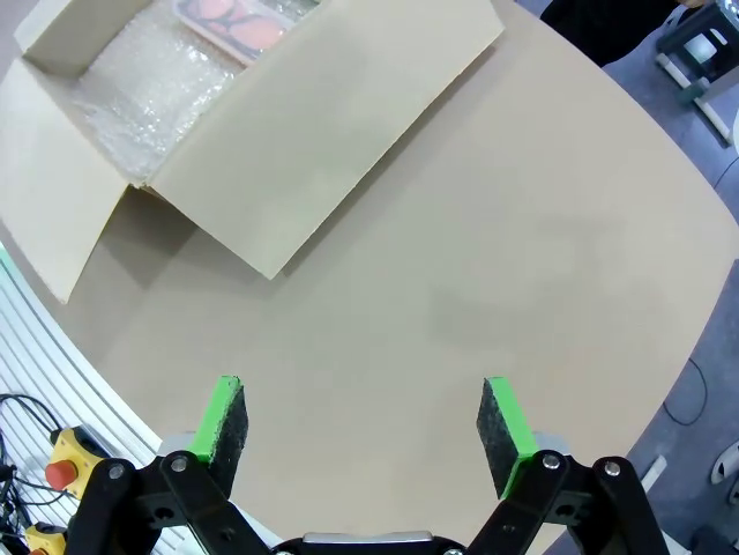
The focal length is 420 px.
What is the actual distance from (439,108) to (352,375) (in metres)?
0.262

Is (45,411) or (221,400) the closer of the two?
(221,400)

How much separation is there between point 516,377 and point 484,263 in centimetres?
11.0

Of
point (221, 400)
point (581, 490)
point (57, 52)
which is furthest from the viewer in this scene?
point (57, 52)

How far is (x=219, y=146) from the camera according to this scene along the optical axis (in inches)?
10.99

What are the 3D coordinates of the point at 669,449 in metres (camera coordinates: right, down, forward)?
(1.133, 0.620, 1.209)

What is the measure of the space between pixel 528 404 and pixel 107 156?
0.419 metres

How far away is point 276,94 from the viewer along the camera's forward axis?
11.16 inches

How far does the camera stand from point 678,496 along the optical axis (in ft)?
3.920

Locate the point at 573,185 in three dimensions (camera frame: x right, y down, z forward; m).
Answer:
(0.200, -0.098, 0.371)

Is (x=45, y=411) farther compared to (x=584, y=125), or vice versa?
(x=45, y=411)

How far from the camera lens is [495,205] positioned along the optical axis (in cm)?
36.9

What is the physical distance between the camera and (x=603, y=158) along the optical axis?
0.372 metres

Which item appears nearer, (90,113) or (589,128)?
(90,113)

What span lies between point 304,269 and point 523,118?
0.259 meters

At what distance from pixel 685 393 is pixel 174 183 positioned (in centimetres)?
170.0

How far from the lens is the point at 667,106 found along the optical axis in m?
1.248

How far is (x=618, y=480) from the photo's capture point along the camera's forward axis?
0.271 ft

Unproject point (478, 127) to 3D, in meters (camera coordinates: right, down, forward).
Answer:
(0.104, -0.151, 0.372)

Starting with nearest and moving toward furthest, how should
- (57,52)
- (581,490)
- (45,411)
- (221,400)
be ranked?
1. (581,490)
2. (221,400)
3. (57,52)
4. (45,411)

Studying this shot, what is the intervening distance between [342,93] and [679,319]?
411mm

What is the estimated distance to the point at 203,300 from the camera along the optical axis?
364 millimetres

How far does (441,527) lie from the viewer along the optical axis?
358 mm
